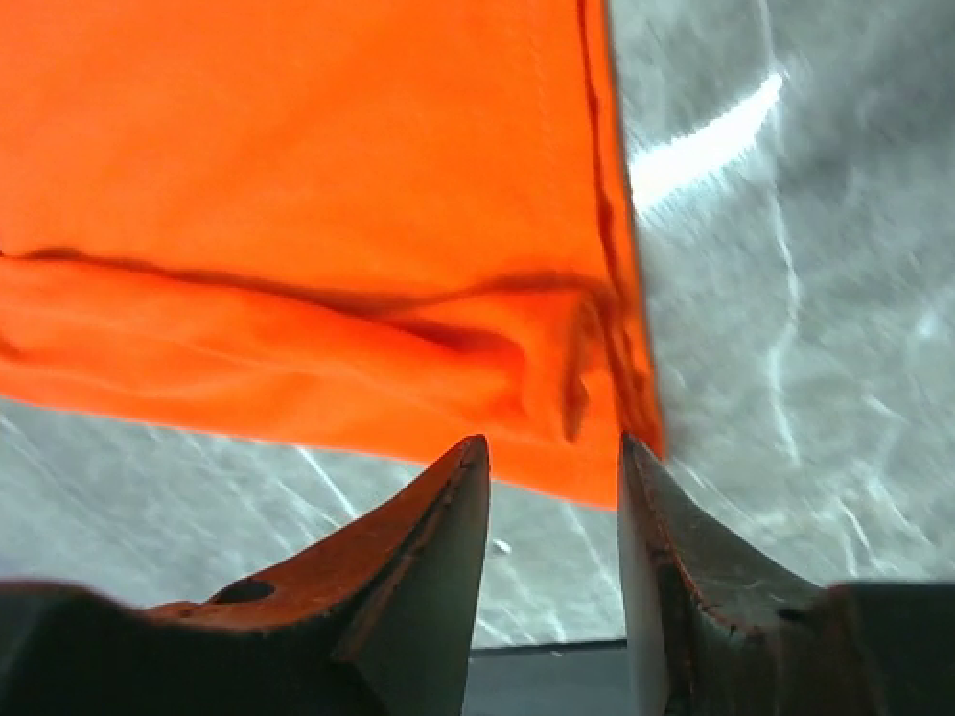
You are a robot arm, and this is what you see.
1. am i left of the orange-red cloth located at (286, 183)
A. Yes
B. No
B.
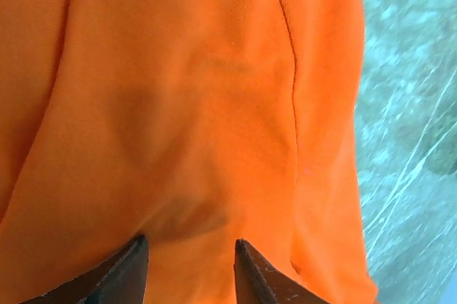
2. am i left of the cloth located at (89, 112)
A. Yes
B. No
B.
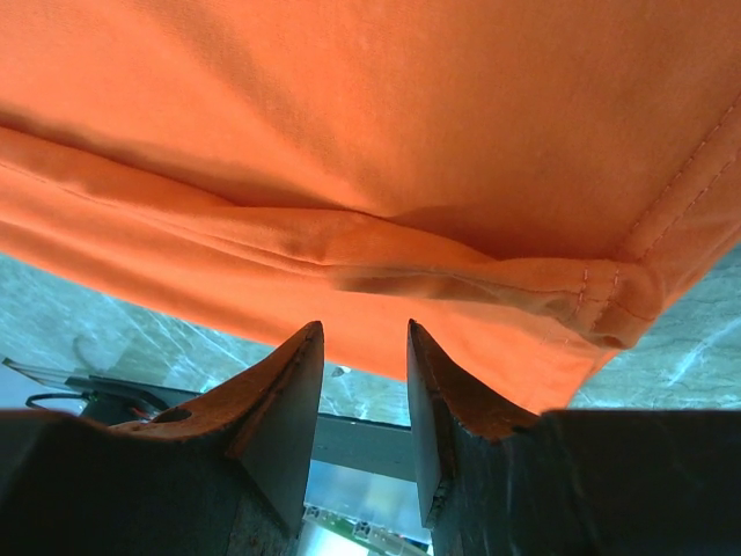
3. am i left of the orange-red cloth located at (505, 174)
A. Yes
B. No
A.
